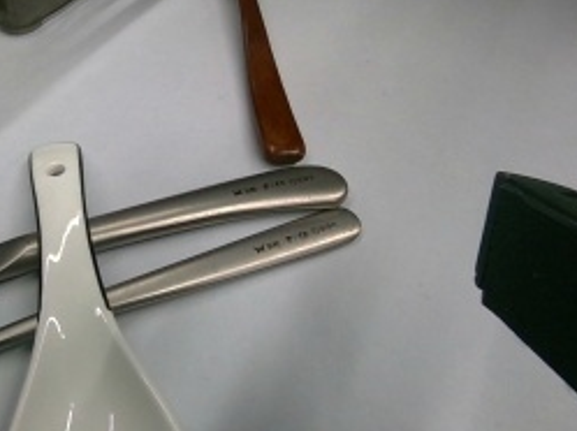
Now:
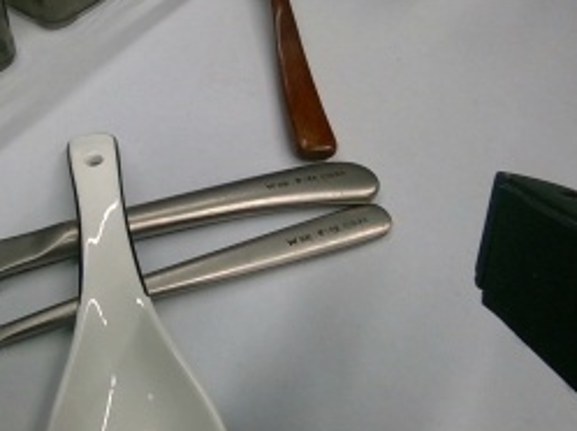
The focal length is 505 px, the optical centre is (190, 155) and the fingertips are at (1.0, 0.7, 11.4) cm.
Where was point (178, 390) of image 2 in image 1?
[140, 407]
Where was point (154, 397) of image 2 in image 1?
[115, 416]
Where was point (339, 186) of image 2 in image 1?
[307, 191]
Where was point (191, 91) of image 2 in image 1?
[158, 96]
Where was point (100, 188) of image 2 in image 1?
[61, 200]
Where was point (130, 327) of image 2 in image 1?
[91, 344]
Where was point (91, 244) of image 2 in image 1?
[50, 259]
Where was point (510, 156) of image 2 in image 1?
[480, 156]
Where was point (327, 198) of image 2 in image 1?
[295, 203]
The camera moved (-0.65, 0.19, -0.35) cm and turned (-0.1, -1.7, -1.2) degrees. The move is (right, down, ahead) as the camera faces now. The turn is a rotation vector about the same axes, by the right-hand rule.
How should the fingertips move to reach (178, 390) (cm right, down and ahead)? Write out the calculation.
Match in image 1: (140, 407)
Lens distortion: small
Without the rotation = (140, 407) rotated by (0.1, 1.7, 1.2) degrees = (150, 404)
Shift in x = 150 - 178 = -28 px
Pixels from centre = 150 - 190 = -40 px
Depth = (focal length * move right - pixels from centre * move ahead) / shift = (505 * (-0.65) - (-40) * (-0.35)) / (-28) = (-328.25 - 14) / (-28) = -342.25 / (-28) = 12.2 cm
Right of the camera = (x - centre x) * depth / focal length = (178 - 190) * 12.2 / 505 = -0.3 cm
Down from the camera = (y - centre y) * depth / focal length = (390 - 155) * 12.2 / 505 = 5.7 cm
Offset = (right, down, depth) - fingertips = (-0.3, 5.7, 12.2) - (1.0, 0.7, 11.4) = (-1.3, 5.0, 0.8) cm
Would the fingertips close on that exact spot? no
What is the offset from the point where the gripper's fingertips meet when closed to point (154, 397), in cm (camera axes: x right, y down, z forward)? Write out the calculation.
Match in image 1: (115, 416)
Lens distortion: small
Without the rotation = (115, 416) rotated by (0.1, 1.7, 1.2) degrees = (125, 412)
Shift in x = 125 - 154 = -29 px
Pixels from centre = 125 - 190 = -65 px
Depth = (focal length * move right - pixels from centre * move ahead) / shift = (505 * (-0.65) - (-65) * (-0.35)) / (-29) = (-328.25 - 22.75) / (-29) = -351 / (-29) = 12.1 cm
Right of the camera = (x - centre x) * depth / focal length = (154 - 190) * 12.1 / 505 = -0.9 cm
Down from the camera = (y - centre y) * depth / focal length = (397 - 155) * 12.1 / 505 = 5.8 cm
Offset = (right, down, depth) - fingertips = (-0.9, 5.8, 12.1) - (1.0, 0.7, 11.4) = (-1.9, 5.1, 0.7) cm
Would the fingertips close on that exact spot? no
